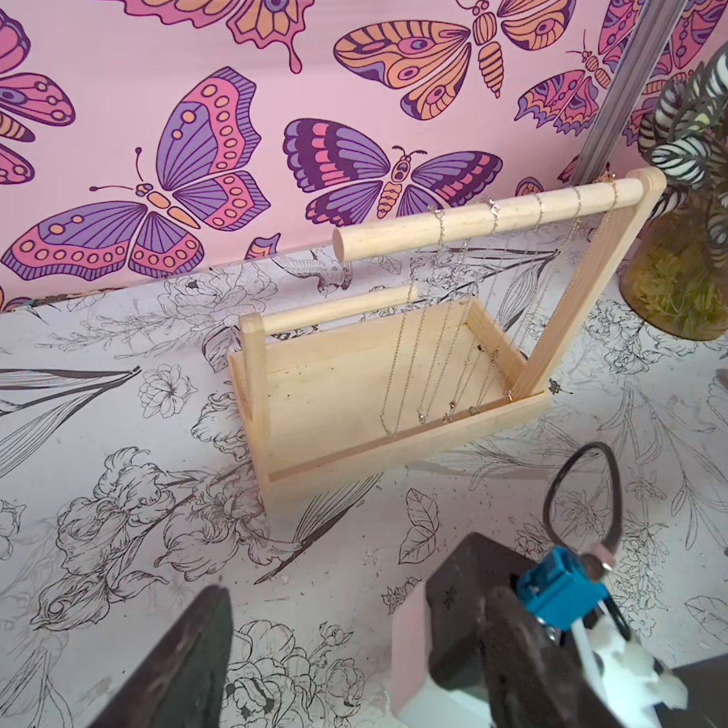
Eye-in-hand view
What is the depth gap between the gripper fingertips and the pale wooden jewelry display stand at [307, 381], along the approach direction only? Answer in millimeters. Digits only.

359

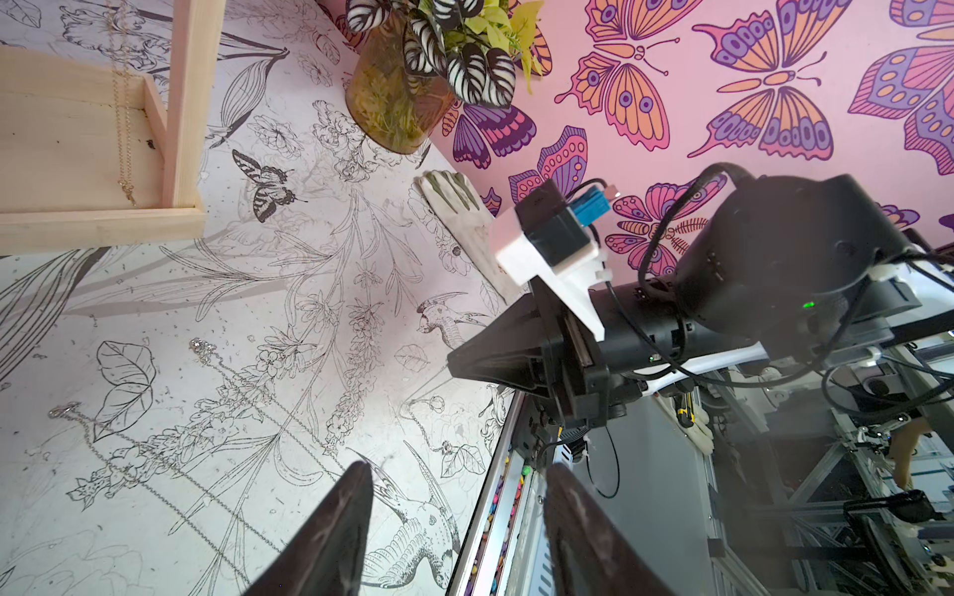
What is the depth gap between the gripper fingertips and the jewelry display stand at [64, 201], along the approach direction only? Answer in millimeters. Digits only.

205

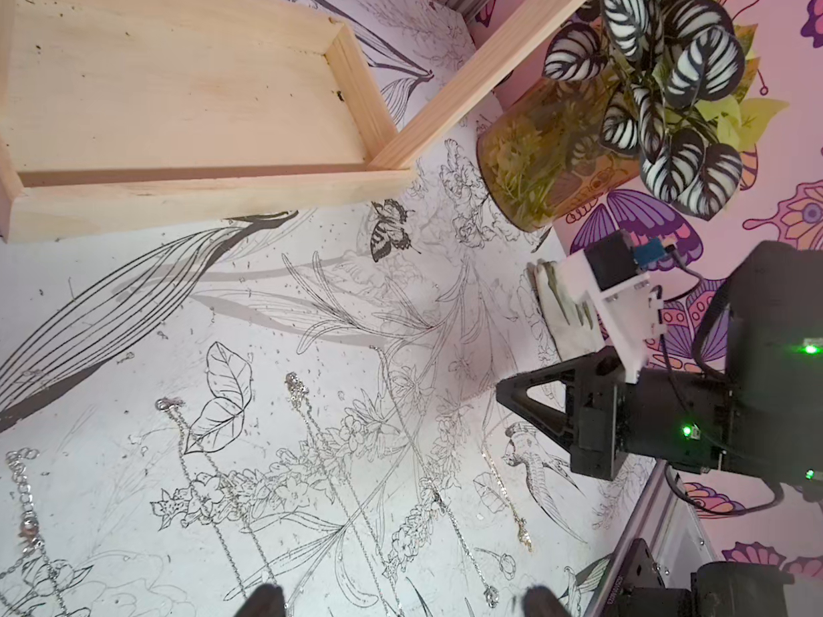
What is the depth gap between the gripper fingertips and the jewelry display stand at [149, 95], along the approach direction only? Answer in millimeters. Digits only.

275

